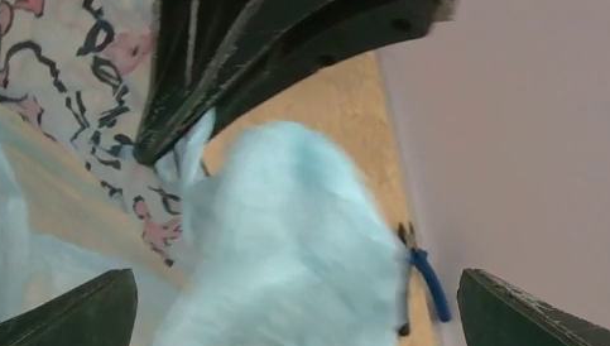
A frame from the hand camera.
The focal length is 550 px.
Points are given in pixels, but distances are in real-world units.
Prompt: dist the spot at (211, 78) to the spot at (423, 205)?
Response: around 0.653 m

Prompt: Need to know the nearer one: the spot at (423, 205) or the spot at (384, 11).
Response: the spot at (384, 11)

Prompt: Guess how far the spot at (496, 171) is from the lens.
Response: around 0.725 m

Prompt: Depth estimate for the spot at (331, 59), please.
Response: around 0.207 m

